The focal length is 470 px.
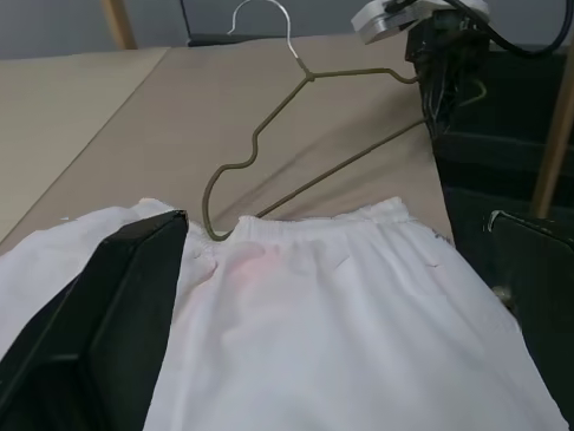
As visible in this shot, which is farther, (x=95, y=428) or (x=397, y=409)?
(x=397, y=409)

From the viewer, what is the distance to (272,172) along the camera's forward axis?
45.8cm

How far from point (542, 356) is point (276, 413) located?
0.207 m

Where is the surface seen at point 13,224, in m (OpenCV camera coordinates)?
(-0.266, 0.009, 0.455)

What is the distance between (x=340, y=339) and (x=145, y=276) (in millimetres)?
232

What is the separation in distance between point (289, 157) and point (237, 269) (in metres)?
0.173

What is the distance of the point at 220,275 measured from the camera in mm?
337

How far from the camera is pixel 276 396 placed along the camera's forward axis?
273 mm

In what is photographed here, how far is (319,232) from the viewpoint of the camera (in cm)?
35.1

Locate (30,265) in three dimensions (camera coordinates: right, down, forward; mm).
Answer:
(-190, 37, 346)

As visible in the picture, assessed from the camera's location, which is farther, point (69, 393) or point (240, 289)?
point (240, 289)

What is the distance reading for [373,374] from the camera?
0.895ft

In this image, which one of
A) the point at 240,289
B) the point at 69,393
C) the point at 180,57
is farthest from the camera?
the point at 180,57

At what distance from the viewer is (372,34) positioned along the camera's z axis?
41.3cm

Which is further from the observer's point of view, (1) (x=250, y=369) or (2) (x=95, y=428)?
(1) (x=250, y=369)

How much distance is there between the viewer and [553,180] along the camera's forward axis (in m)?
0.834

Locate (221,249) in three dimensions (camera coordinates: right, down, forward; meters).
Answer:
(-0.049, 0.025, 0.353)

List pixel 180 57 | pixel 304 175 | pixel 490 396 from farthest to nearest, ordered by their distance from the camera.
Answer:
pixel 180 57, pixel 304 175, pixel 490 396

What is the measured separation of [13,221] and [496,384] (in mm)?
444

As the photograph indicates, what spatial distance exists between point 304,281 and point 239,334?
58mm

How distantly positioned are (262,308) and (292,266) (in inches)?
1.53

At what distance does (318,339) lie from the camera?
0.968 ft

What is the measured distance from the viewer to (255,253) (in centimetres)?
34.7
